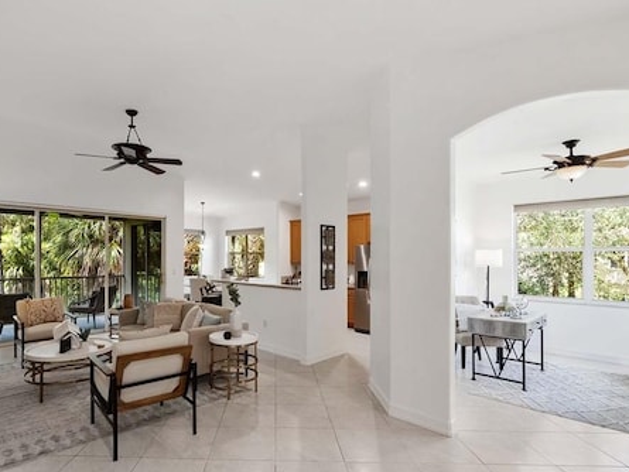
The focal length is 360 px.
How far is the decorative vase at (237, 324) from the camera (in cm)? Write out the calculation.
Edges: (235, 307), (237, 337)
Physical size ≈ 32.9 cm
Size in pixels = √((237 - 235)² + (337 - 307)²) = 30 px
Depth = focal length × physical size / size in pixels = 360 × 32.9 / 30 = 394.8 cm
